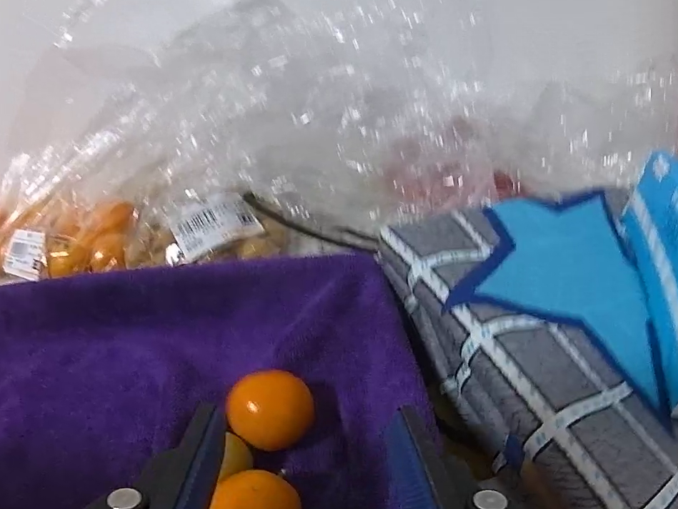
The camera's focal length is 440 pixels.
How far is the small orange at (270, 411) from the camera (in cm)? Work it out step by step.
Physical size ≈ 3.1 cm
Edge pixels: (260, 372), (280, 449)
Size in pixels = √((280 − 260)² + (449 − 372)²) = 80 px
Distance from the camera = focal length × physical size ÷ size in pixels = 440 × 3.1 ÷ 80 = 17.1 cm
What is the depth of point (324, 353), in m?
0.194
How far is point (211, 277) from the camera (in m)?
0.223
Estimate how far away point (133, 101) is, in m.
0.307
